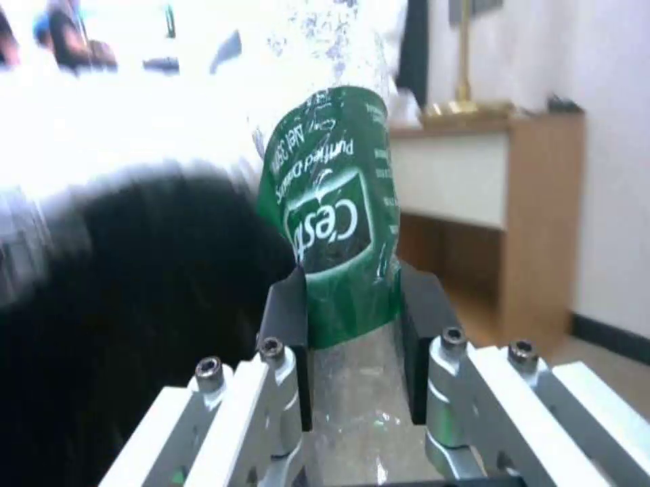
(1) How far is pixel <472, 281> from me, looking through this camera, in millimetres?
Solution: 1023 millimetres
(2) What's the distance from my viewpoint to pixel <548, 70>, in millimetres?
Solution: 854 millimetres
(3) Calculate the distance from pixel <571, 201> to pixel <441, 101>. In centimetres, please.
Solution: 48.6 centimetres
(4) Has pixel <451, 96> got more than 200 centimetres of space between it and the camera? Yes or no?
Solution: no
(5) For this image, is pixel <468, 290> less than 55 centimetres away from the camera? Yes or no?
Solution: no
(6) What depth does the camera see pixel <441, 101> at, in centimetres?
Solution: 112.9 centimetres
